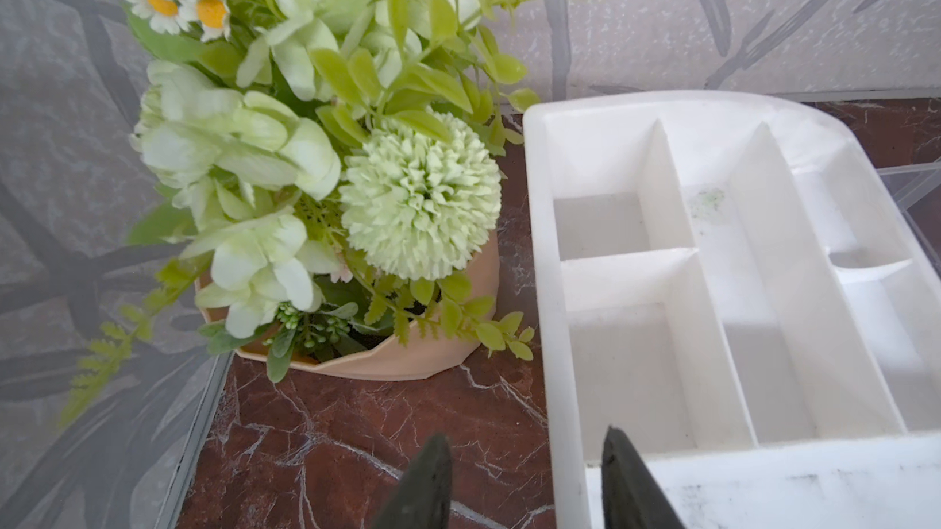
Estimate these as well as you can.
### Tell me how far the end effector's fingertips are from the white organiser near (751, 325). [cm]
roughly 13.5 cm

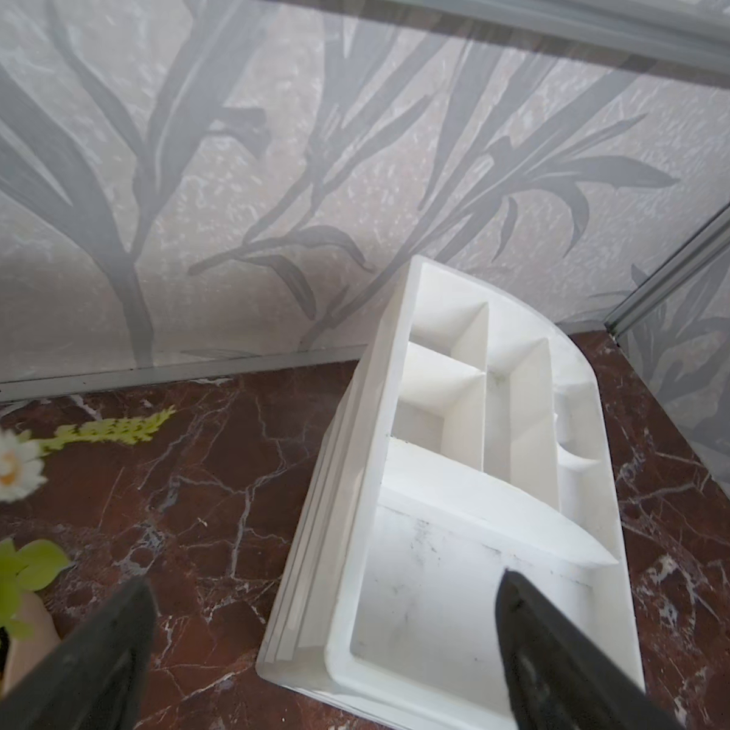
### Tell me how far the end effector's fingertips are from the white organiser near (462, 482). [cm]
roughly 14.4 cm

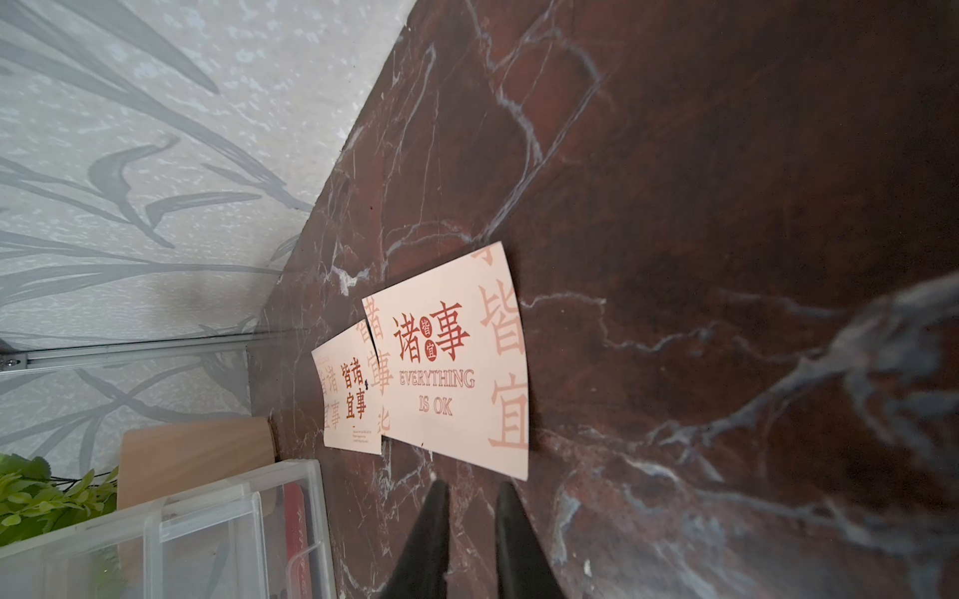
### Tell me how far the end effector's fingertips are from the beige postcard near (444, 321). [cm]
roughly 10.0 cm

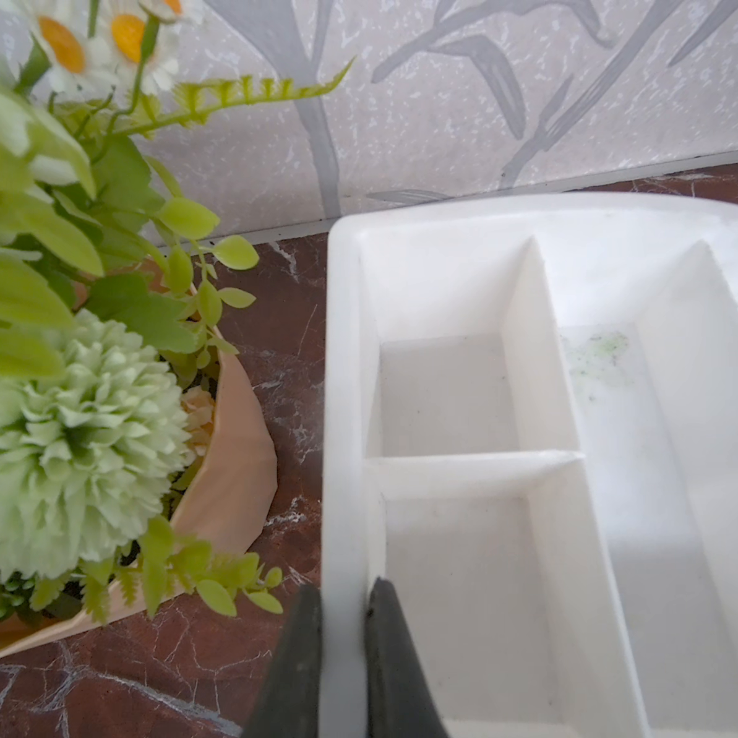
### Tell me how far the end effector's fingertips are from the white organiser near (636, 421). [cm]
roughly 12.3 cm

